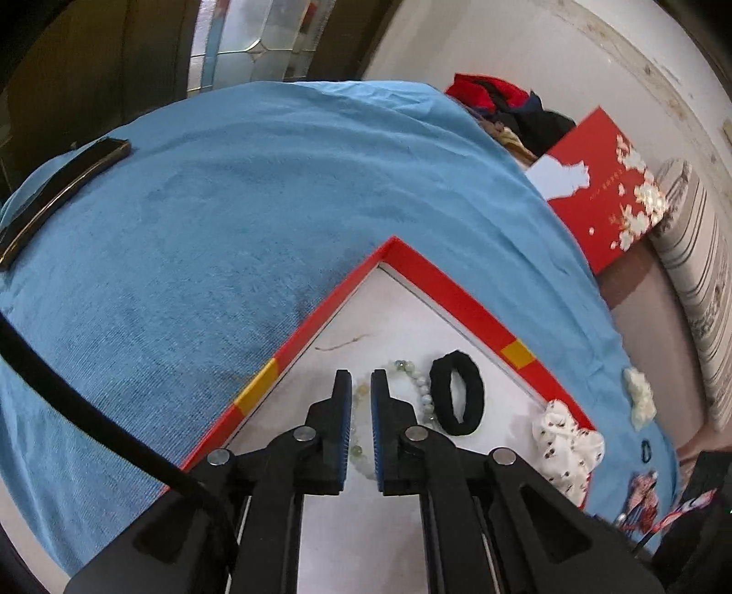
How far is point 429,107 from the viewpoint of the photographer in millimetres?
357

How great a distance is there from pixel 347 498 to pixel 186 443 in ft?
0.25

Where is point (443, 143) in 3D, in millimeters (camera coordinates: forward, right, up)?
(345, 114, 232)

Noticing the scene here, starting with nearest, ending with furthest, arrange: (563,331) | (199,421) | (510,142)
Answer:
(199,421), (563,331), (510,142)

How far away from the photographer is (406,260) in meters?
0.18

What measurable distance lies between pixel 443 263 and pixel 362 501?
17.9 cm

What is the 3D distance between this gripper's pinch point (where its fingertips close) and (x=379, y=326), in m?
0.04

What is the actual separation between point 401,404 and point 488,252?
0.22m

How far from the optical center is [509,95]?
47.5 centimetres

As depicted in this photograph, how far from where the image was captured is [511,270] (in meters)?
0.27

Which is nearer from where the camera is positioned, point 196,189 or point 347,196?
point 196,189

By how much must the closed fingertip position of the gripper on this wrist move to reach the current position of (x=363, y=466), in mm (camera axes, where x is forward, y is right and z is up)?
(-11, 0, -43)

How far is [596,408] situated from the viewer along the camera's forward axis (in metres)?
0.24

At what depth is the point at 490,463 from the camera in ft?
0.21

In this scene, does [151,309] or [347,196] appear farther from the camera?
[347,196]

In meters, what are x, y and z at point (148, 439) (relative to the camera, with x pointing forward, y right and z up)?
(0.086, -0.095, -0.059)

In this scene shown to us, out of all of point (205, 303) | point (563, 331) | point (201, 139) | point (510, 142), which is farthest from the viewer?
point (510, 142)

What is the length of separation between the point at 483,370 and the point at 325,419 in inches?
5.14

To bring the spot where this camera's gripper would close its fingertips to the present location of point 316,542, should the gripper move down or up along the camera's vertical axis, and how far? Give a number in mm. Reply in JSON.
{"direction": "down", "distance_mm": 73}

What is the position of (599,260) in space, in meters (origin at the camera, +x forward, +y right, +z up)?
(0.375, 0.429, 0.082)

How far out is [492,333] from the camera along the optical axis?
0.18 meters

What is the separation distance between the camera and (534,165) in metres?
0.39

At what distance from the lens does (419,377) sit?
15.5 cm

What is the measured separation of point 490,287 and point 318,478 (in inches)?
8.68

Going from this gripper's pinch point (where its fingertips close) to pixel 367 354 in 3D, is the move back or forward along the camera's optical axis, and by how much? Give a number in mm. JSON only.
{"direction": "forward", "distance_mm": 20}

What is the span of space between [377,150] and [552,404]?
286 mm

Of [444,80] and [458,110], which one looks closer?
[458,110]
